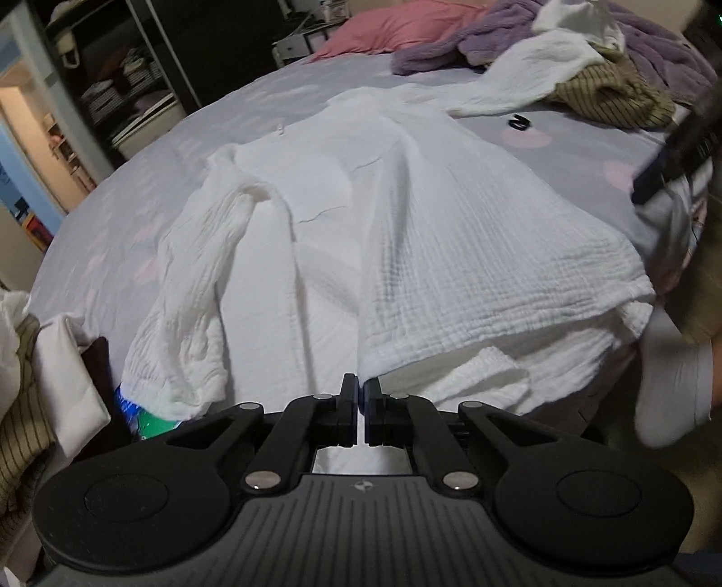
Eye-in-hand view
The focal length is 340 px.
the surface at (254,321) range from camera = 0.26m.
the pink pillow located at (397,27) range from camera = 0.89m.
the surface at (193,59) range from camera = 1.70m.
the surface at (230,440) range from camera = 0.07m.
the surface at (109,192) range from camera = 0.89m.
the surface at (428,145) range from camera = 0.35m.
